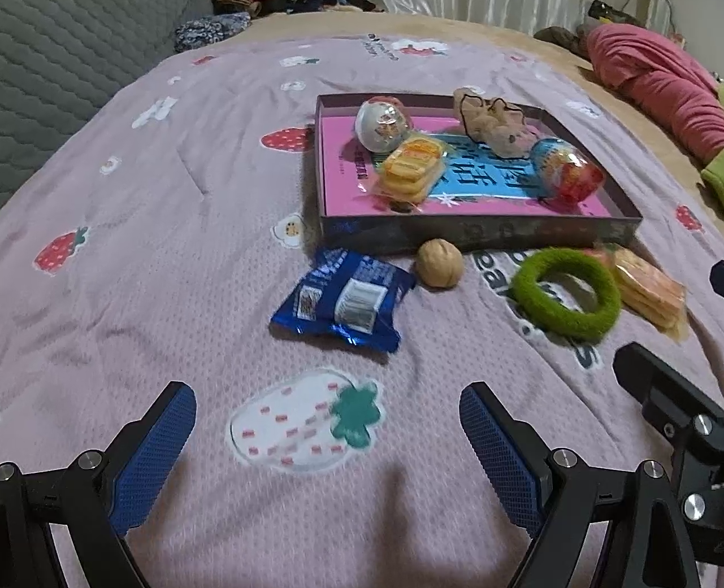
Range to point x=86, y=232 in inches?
About 9.4 inches.
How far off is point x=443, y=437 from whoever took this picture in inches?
About 6.3 inches.
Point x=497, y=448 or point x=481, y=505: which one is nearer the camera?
Point x=497, y=448.
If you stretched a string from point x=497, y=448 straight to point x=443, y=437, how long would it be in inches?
About 3.1 inches.
